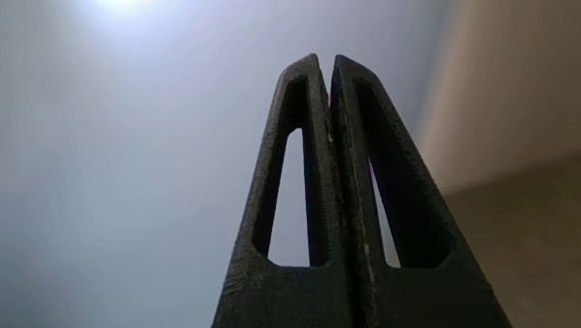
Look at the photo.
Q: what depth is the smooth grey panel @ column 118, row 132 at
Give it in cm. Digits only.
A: 62
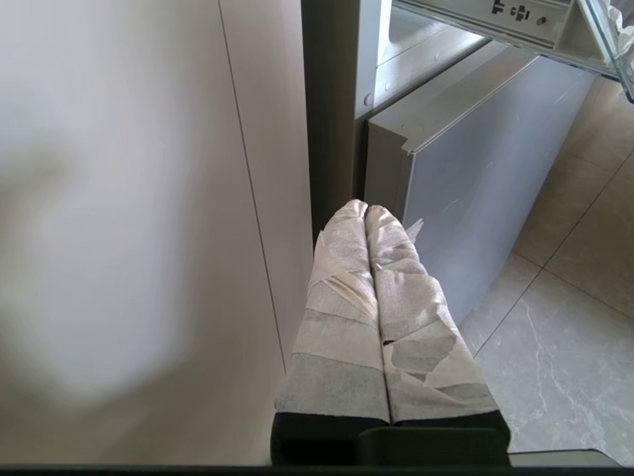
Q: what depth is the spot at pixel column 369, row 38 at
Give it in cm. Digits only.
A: 34
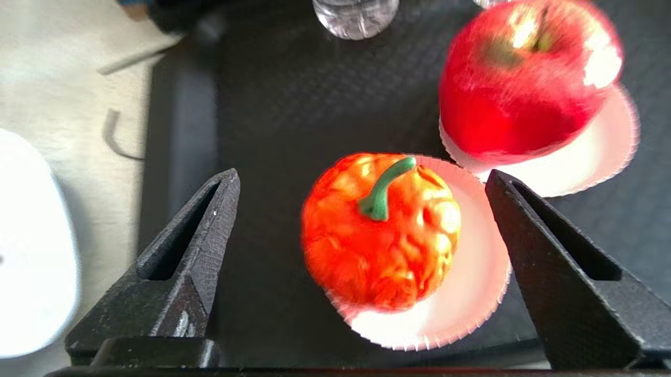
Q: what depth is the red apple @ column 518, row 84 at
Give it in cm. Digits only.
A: 14
